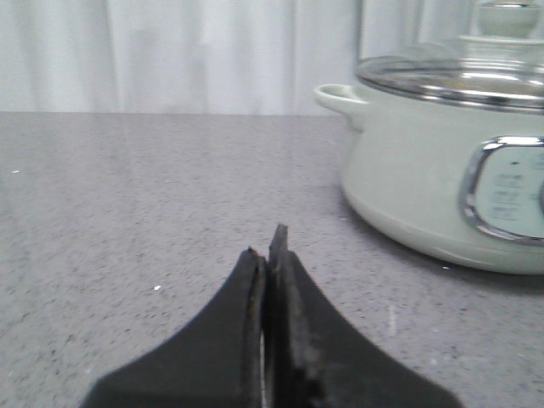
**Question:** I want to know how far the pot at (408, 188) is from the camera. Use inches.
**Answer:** 12 inches.

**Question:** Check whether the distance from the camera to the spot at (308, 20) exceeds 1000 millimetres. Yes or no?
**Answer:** No.

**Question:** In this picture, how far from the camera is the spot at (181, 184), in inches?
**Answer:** 19 inches.

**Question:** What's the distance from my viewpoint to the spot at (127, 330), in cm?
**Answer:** 26 centimetres.

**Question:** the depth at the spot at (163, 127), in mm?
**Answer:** 696 millimetres.

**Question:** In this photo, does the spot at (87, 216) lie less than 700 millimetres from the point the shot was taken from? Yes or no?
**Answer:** Yes.

